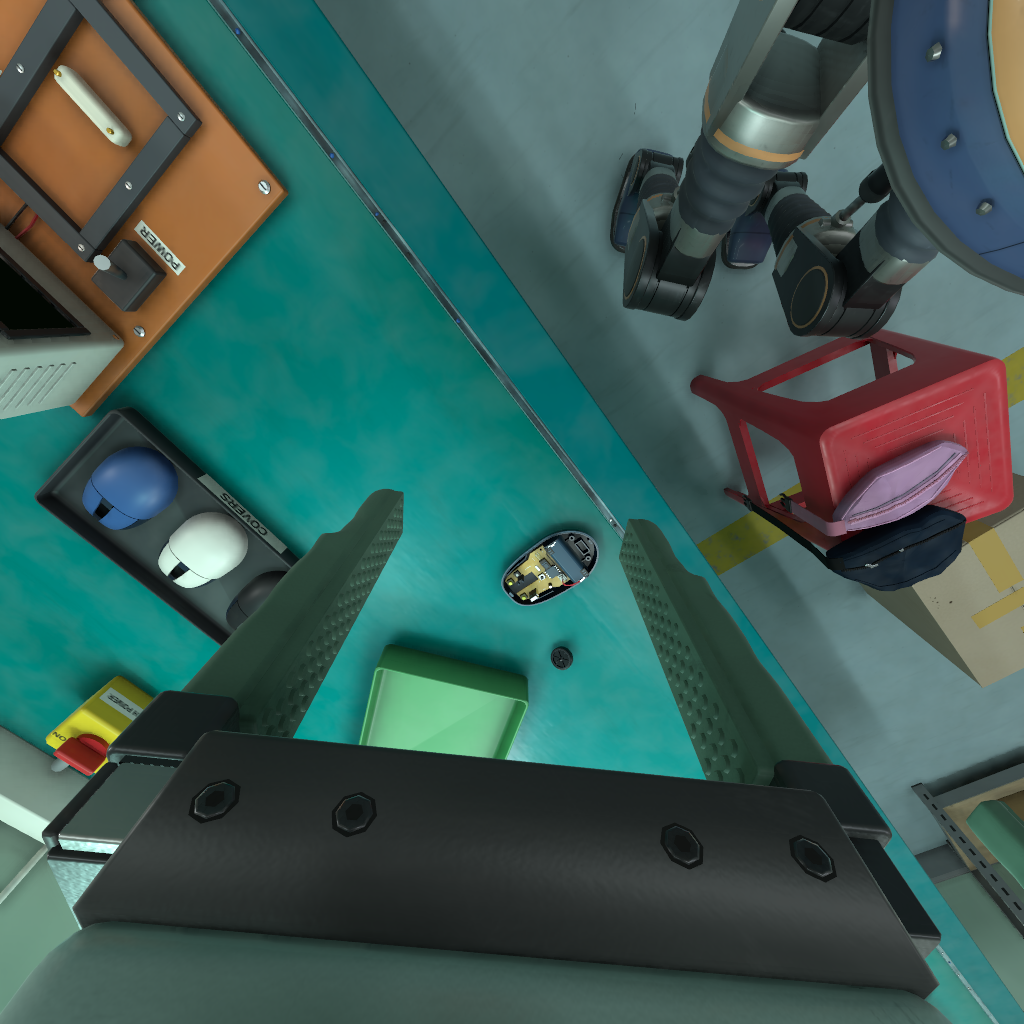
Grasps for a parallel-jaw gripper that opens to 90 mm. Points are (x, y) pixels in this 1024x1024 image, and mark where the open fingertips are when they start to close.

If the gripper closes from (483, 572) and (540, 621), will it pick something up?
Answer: No

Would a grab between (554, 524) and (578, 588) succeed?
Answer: Yes

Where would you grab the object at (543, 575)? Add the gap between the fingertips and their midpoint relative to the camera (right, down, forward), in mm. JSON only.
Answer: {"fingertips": [[522, 537], [575, 592]], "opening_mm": 85, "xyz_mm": [38, 55, 467]}

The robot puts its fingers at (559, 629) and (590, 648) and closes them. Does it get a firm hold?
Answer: No

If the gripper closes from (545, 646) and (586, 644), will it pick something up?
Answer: No

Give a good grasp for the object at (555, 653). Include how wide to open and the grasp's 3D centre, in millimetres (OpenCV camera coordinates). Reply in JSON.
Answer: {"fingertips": [[541, 655], [581, 651]], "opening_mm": 45, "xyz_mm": [55, 159, 512]}

